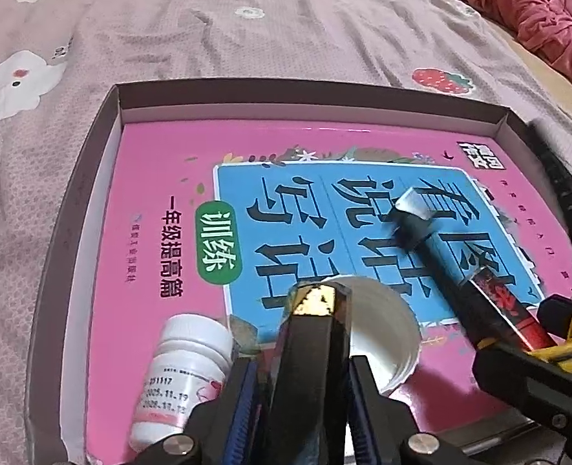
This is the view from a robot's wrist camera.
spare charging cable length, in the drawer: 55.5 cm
Operator: Is the white pill bottle near (178, 384) located more distant from the camera compared to the white lid near (383, 332)? Reply YES or NO.
Robot: NO
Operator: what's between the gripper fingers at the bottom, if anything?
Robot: a glossy black block with a gold-coloured end
Operator: Depth of point (183, 136) from the viewer?
Robot: Its depth is about 9.3 inches.
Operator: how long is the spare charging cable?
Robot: The spare charging cable is 55.5 cm long.
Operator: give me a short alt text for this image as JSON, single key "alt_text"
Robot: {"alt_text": "Wrist camera view of a shallow box with a pink and blue printed base and several small items inside, on a patterned cloth"}
Operator: If I'm looking through this camera, how far away is the shallow box near (75, 228)?
Robot: About 6.1 inches from the camera.
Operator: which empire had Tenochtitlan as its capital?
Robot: the Aztec Empire
Operator: If you stretched a string from the white pill bottle near (178, 384) straight to point (203, 21), how long would it be?
Robot: Just about 15.6 inches.
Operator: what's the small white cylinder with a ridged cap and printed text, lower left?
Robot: It's a white pill-style bottle.
